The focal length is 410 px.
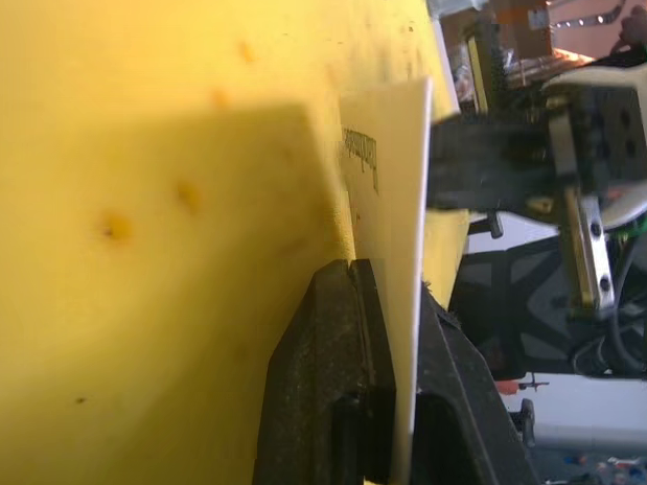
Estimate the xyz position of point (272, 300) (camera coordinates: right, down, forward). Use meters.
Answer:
(-0.011, 0.012, 0.085)

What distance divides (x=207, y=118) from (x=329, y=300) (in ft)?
0.14

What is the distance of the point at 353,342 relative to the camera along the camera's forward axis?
0.07 meters

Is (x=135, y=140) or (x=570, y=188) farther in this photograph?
(x=570, y=188)

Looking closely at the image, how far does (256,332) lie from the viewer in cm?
7.9

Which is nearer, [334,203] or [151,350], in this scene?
[151,350]

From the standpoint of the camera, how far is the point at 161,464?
2.44 inches

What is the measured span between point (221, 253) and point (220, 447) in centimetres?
3.4

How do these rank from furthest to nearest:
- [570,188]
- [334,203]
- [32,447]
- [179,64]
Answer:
[570,188] → [334,203] → [179,64] → [32,447]

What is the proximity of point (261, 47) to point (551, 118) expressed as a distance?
0.10m

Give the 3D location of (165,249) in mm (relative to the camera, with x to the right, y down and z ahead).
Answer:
(-26, 1, 67)

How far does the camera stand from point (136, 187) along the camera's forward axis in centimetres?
6.4

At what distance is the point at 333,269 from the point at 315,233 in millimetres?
20

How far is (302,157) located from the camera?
0.354 ft

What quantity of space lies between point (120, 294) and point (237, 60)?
57 mm

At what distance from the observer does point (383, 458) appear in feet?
0.20

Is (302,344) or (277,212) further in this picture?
(277,212)

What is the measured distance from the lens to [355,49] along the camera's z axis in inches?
6.23

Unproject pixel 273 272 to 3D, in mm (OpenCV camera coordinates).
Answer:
(-11, 6, 88)

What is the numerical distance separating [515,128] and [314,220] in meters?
0.08

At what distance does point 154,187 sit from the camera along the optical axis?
67mm

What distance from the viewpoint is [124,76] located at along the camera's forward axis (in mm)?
65

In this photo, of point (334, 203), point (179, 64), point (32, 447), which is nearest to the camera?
point (32, 447)
